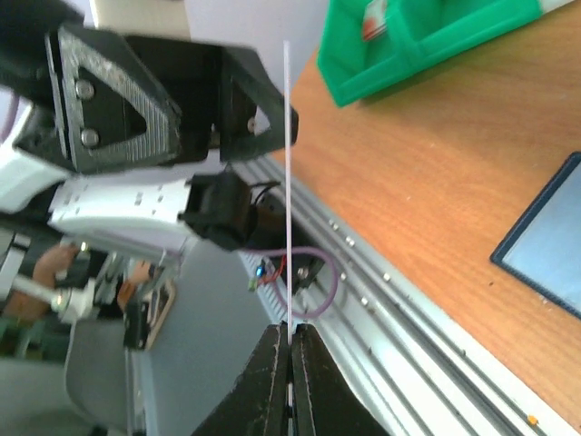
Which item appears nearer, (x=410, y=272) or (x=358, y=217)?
(x=410, y=272)

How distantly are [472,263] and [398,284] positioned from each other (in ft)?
0.245

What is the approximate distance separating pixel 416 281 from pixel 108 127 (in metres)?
0.287

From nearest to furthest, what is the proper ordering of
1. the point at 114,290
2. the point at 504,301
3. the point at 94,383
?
1. the point at 504,301
2. the point at 94,383
3. the point at 114,290

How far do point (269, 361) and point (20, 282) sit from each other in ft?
4.653

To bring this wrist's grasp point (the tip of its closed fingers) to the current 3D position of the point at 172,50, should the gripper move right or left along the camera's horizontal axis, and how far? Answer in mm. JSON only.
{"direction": "left", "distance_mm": 59}

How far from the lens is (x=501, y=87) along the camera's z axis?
332mm

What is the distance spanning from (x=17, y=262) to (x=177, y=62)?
2.575ft

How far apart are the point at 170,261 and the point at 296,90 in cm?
45.5

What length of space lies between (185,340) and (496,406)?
541 mm

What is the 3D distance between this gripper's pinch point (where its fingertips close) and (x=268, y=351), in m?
0.022

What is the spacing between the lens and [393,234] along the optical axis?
0.376 metres

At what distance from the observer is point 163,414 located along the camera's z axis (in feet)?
2.078

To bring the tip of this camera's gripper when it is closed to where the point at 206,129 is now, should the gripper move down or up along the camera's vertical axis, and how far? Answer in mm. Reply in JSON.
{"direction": "up", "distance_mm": 84}

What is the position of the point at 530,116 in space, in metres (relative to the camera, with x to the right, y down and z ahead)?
(0.208, -0.085, 0.302)

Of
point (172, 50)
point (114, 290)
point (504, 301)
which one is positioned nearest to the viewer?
point (172, 50)

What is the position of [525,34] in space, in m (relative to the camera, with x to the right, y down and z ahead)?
(0.223, -0.170, 0.331)

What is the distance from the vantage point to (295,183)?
1.811ft

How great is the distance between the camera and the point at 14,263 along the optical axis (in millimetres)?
743

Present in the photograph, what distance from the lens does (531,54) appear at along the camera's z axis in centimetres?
31.9

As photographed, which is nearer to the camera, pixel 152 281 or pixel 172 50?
pixel 172 50

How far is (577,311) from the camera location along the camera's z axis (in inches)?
9.14

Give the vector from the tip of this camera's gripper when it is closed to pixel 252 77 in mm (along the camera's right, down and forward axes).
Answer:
(-18, -100, 77)

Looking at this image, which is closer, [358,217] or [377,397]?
[377,397]

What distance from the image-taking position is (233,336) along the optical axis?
1.784ft

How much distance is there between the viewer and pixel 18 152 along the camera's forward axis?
30.2 cm

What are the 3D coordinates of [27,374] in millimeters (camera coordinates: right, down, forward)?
(-1971, 1205, 2674)
